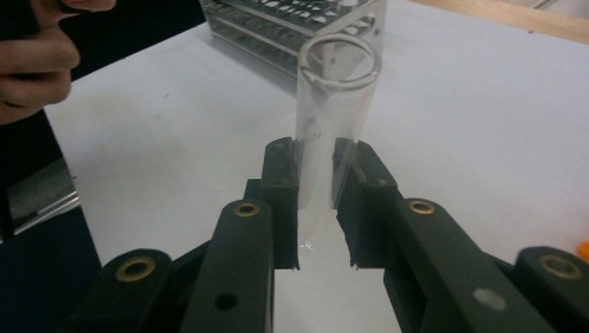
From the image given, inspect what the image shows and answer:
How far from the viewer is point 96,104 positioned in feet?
1.263

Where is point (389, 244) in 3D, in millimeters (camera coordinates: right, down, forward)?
(25, 21, 79)

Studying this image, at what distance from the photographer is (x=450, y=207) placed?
223 millimetres

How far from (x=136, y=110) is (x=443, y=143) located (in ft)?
1.116

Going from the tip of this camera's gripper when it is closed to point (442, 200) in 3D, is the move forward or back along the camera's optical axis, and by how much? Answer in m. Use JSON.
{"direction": "forward", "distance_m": 0.116}

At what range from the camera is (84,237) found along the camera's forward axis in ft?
1.020

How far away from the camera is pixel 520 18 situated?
16.03 inches

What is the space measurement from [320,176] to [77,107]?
428 mm

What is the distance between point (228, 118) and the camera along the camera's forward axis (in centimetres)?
32.8

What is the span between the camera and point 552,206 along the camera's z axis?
212 mm

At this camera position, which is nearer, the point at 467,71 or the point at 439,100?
the point at 439,100

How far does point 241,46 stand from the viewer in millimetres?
407

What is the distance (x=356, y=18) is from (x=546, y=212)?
9.05 inches

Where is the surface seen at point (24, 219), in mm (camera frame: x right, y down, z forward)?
(-1012, 202, 1124)

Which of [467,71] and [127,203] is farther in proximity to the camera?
[467,71]

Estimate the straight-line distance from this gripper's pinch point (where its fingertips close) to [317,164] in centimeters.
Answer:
3.3

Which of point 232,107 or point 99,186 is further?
point 232,107

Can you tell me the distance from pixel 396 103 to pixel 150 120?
0.272 m

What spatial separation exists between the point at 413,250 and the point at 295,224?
3.0cm

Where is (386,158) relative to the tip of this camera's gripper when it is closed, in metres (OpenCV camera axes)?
(0.071, -0.013, 0.148)

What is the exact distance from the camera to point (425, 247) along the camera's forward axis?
6.0 cm

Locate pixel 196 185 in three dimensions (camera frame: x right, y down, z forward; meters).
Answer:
(-0.088, 0.017, 0.274)

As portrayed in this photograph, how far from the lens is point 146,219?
25.7cm

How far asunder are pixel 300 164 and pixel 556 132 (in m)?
0.278

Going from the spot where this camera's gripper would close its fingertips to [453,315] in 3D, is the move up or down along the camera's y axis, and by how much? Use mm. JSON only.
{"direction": "down", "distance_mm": 18}

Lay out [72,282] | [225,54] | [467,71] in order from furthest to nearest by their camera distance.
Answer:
[225,54] → [467,71] → [72,282]

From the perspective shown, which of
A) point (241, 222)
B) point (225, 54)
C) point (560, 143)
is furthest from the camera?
point (225, 54)
